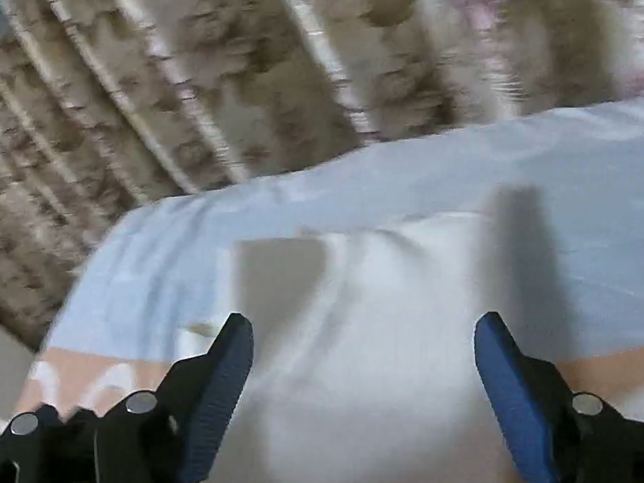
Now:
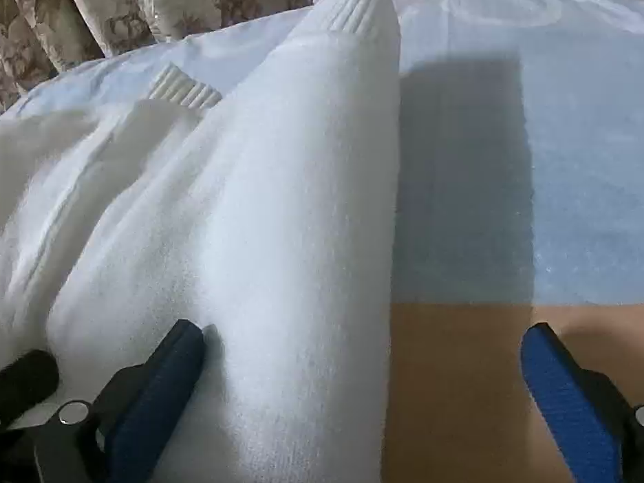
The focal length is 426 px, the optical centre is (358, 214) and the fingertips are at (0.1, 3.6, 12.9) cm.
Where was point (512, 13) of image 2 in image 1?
[520, 142]
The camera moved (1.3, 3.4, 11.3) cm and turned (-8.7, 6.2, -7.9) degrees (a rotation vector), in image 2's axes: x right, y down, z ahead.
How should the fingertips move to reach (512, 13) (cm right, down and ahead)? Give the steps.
Match in image 1: (520, 142)
Lens distortion: too large to triangulate
Estimated depth ≈ 24.7 cm
Right of the camera ≈ 10.2 cm
Down from the camera ≈ -13.3 cm
From the fingertips = (right, down, depth) - fingertips = (10.2, -13.3, 24.7) - (0.1, 3.6, 12.9) = (10.1, -16.9, 11.8) cm
If I closed now, would that point be between the fingertips? no
